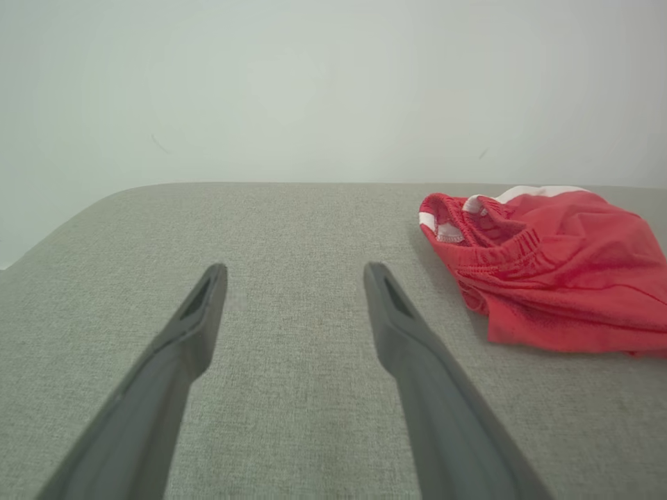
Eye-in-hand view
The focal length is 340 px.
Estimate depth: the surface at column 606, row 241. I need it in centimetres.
roughly 24.4cm
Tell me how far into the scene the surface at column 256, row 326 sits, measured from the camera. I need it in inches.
roughly 9.1in
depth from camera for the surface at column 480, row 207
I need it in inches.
roughly 11.4in
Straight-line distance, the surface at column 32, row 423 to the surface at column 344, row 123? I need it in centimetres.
roughly 58.0cm
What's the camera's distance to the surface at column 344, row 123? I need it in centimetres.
roughly 60.7cm
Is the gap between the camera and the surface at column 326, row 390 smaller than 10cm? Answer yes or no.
no
